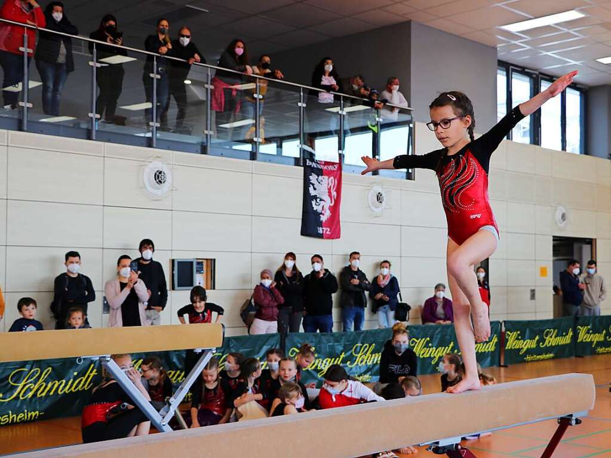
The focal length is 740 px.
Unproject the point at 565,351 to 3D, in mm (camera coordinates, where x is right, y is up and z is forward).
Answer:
(5579, -2629, 15930)

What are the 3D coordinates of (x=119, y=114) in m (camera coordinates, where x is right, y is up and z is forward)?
(-2.91, 1.79, 11.57)

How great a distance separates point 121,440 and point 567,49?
62.5ft

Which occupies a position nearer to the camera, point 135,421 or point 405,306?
point 135,421

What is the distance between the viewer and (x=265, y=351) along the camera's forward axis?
10797 millimetres

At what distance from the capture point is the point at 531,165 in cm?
1997

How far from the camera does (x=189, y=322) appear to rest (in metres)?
10.7

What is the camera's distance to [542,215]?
797 inches

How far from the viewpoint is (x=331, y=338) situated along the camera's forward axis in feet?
37.9

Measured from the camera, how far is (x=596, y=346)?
16.7 meters

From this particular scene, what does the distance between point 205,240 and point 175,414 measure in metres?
5.46

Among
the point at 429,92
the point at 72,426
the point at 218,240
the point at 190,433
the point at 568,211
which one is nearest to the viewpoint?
the point at 190,433

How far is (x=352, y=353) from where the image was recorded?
11.8 metres

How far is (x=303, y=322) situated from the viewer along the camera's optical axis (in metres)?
13.6

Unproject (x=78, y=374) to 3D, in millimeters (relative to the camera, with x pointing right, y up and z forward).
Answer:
(-2904, -1865, 9492)

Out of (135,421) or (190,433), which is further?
(135,421)

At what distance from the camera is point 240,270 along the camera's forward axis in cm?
1359

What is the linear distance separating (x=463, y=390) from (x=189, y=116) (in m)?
9.07

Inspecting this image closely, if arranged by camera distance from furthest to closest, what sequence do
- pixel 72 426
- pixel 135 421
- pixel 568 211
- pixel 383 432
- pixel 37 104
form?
1. pixel 568 211
2. pixel 37 104
3. pixel 72 426
4. pixel 135 421
5. pixel 383 432

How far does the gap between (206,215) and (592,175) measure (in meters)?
13.8

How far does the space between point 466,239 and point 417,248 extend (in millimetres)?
12866

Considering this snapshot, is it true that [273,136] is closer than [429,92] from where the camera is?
Yes

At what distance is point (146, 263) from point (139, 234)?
83 centimetres
